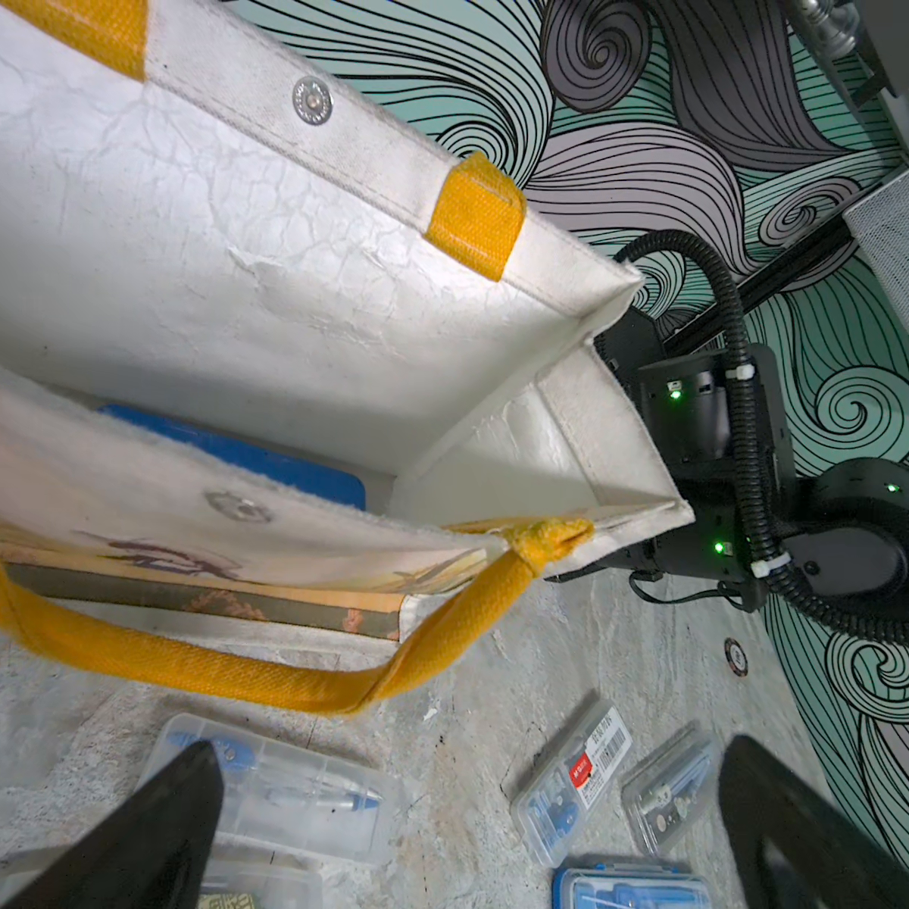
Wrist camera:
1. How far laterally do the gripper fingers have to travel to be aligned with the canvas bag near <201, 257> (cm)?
10.3 to the left
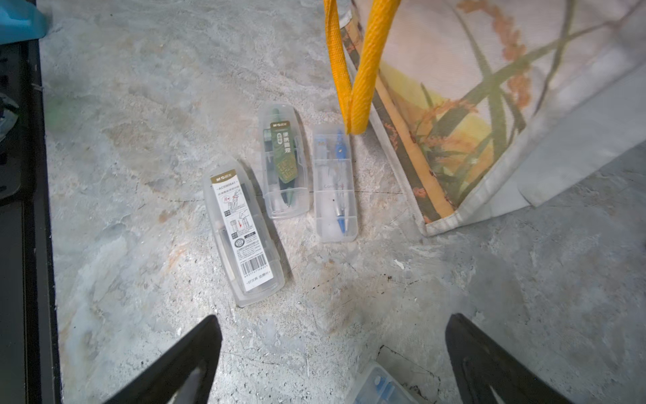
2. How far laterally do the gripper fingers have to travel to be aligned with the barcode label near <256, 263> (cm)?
6.6 to the left
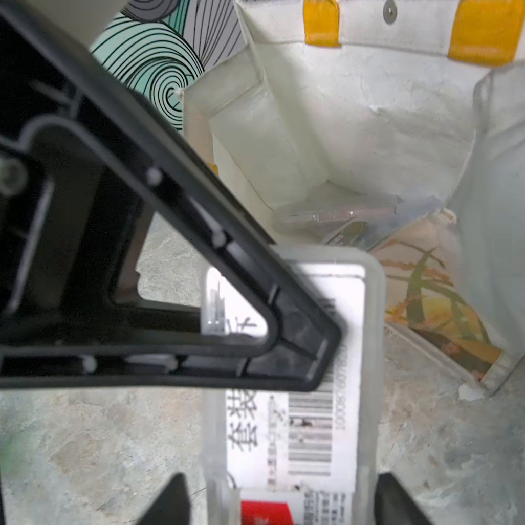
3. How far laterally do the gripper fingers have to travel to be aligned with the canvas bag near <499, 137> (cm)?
11.3 to the right
